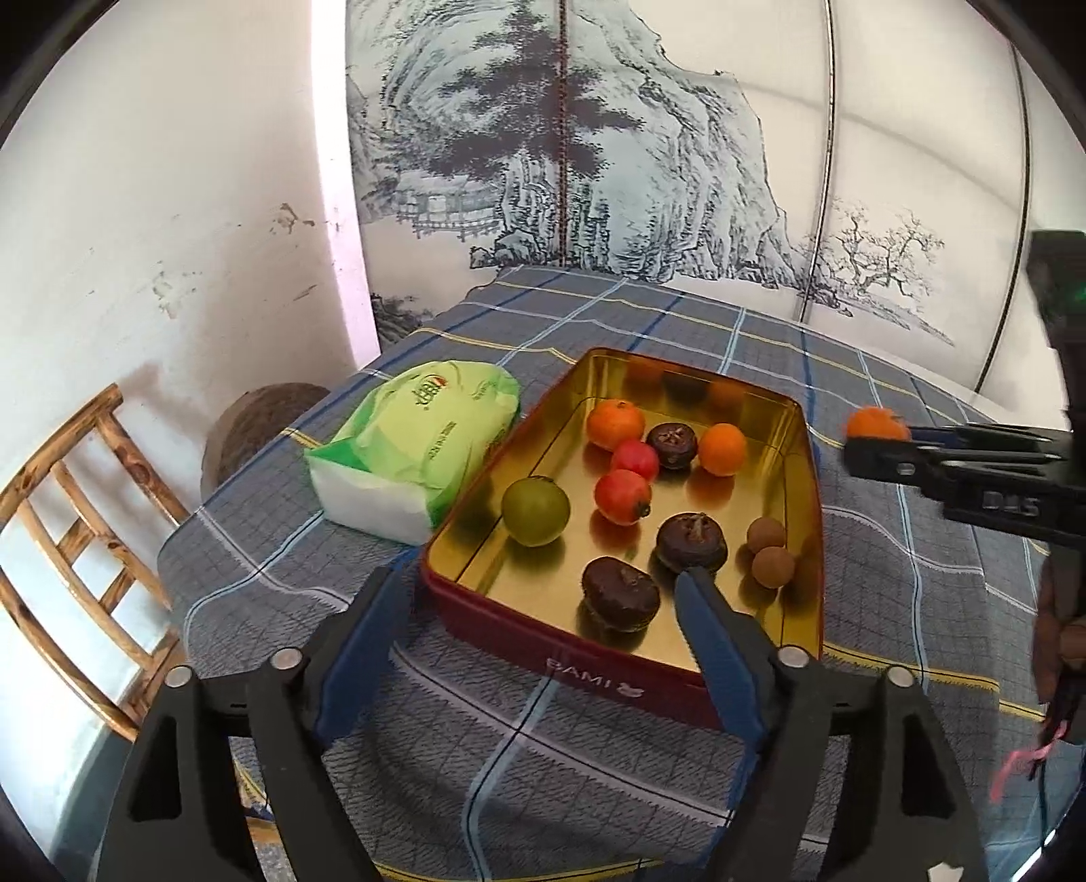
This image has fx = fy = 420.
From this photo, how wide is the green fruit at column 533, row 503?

3.6 cm.

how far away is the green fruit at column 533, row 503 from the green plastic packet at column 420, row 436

7.1 cm.

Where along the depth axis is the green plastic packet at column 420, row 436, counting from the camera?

21.9 cm.

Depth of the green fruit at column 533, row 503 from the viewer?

21.6 cm.

